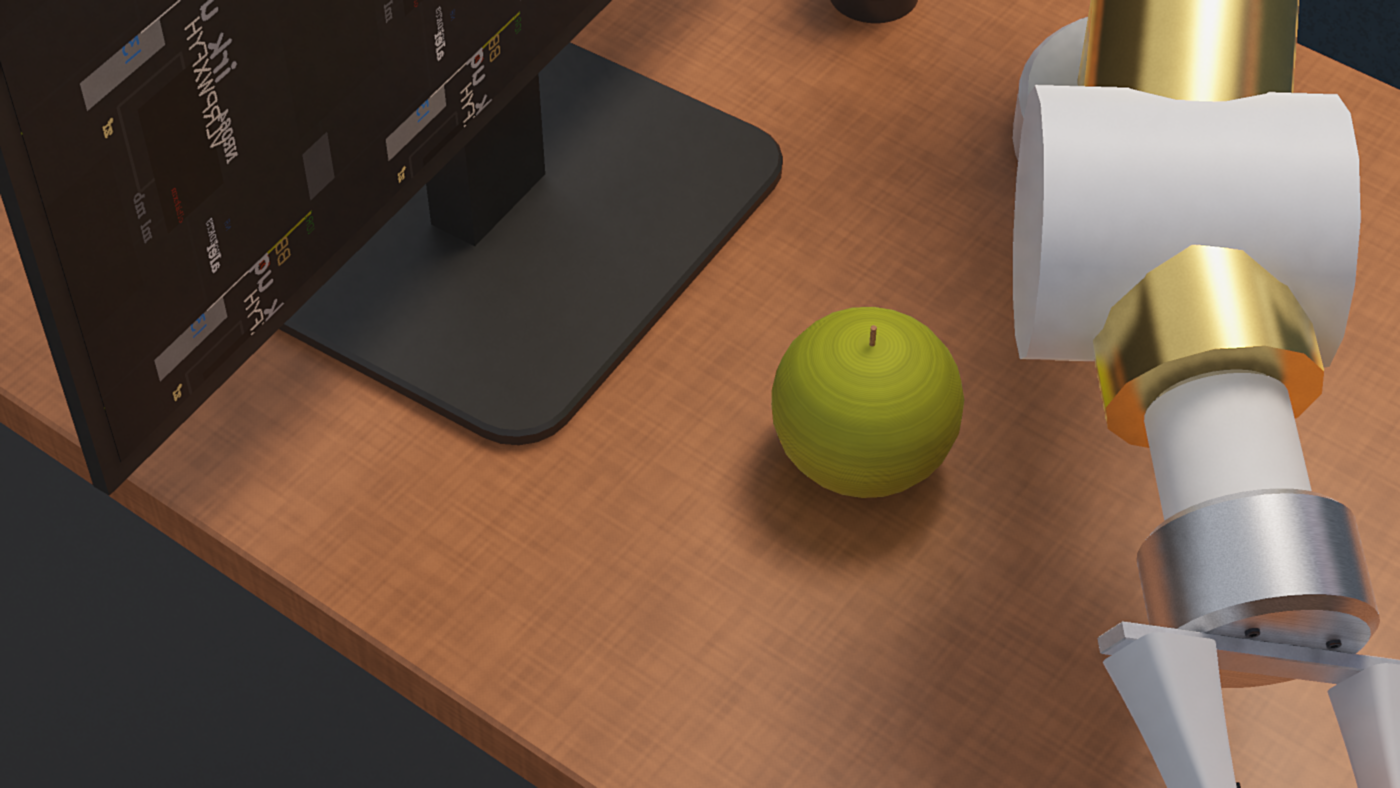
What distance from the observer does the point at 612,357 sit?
41.13 inches

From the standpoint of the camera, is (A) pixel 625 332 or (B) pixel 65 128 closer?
(B) pixel 65 128

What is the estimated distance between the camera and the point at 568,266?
3.537ft

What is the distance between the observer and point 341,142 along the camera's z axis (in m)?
0.930

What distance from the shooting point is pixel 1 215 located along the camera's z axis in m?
1.112

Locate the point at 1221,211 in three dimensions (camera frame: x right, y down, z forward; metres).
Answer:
(0.175, -0.061, 0.806)

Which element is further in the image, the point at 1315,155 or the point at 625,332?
the point at 625,332

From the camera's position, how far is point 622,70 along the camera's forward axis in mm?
1160

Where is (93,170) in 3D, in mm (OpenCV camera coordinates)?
(-203, -75, 803)

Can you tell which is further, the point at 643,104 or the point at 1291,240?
the point at 643,104

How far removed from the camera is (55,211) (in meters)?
0.795

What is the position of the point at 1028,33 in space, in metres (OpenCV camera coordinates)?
(0.164, -0.180, 1.192)

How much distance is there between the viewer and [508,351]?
3.431 ft

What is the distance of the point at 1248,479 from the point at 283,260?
38.1 centimetres

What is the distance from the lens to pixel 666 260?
1.080 m

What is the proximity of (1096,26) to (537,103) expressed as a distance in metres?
0.294

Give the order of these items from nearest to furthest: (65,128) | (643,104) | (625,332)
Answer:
(65,128) < (625,332) < (643,104)

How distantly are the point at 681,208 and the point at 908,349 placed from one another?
0.177 m

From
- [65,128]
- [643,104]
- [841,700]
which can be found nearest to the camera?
[65,128]

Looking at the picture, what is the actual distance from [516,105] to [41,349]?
0.775ft

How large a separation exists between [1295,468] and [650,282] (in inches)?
14.39

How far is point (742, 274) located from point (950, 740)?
25.8cm

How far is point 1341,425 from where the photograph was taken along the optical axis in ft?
3.388
